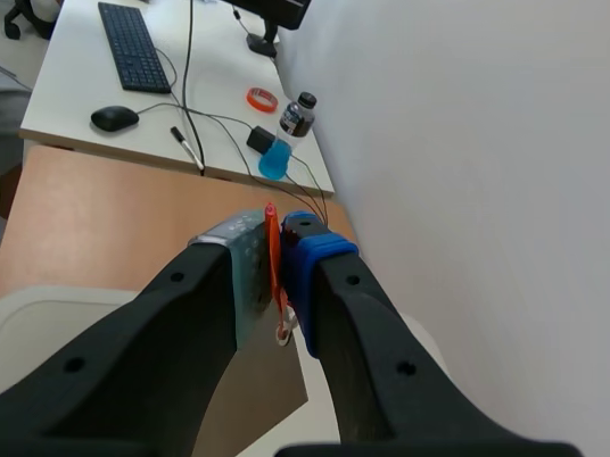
(1) Is distance camera to the spot at pixel (496, 389) smaller than 540 mm? Return a boolean.
Solution: false
(2) Please determine how far apart the spot at pixel (527, 342) and the spot at pixel (99, 240) are. I need it in millimeters.
Solution: It's about 703 mm.
(3) Please determine how far apart the spot at pixel (554, 342) and the spot at pixel (159, 18) are. I need it in millimeters.
Solution: Around 1341 mm.
